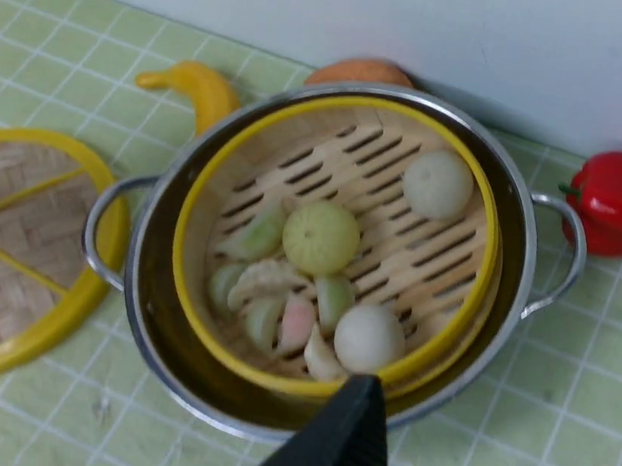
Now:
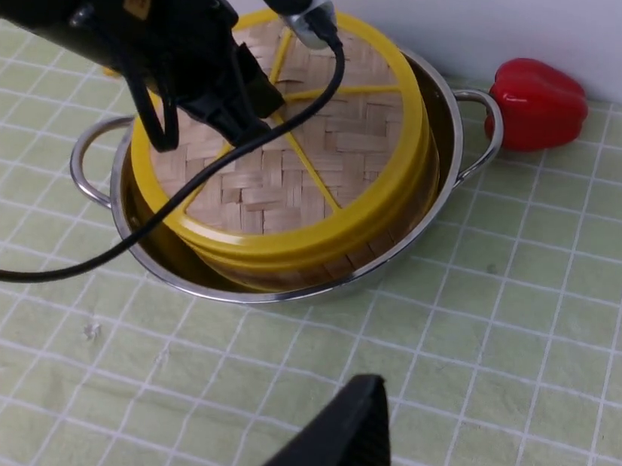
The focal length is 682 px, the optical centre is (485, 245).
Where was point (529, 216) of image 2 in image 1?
[599, 334]
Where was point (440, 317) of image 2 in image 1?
[484, 448]
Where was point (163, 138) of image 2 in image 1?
moved
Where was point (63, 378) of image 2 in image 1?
[66, 460]
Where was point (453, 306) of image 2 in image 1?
[501, 439]
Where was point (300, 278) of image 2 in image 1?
hidden
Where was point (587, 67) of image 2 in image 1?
out of view
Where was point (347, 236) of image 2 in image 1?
[392, 372]
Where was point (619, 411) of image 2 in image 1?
out of view
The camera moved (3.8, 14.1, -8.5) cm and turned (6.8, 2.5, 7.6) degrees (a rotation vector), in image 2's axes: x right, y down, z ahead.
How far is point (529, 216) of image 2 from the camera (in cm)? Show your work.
In image 1: (599, 334)
Lens distortion: small
Without the rotation = (599, 334) rotated by (-6.8, -2.5, -7.6) degrees = (587, 403)
Disparity in y = 403 − 216 = 187 px
Pixels from centre = 403 − 245 = 158 px
Depth = (focal length × move down − pixels from centre × move ahead) ÷ disparity = (682 × 14.1 − 158 × (-8.5)) ÷ 187 = (9616.2 − (-1343)) ÷ 187 = 10959.2 ÷ 187 = 58.6 cm
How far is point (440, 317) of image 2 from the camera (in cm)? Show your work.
In image 1: (484, 448)
Lens distortion: small
Without the rotation = (484, 448) rotated by (-6.8, -2.5, -7.6) degrees = (487, 540)
Disparity in y = 540 − 317 = 223 px
Pixels from centre = 540 − 245 = 295 px
Depth = (focal length × move down − pixels from centre × move ahead) ÷ disparity = (682 × 14.1 − 295 × (-8.5)) ÷ 223 = (9616.2 − (-2507.5)) ÷ 223 = 12123.7 ÷ 223 = 54.4 cm
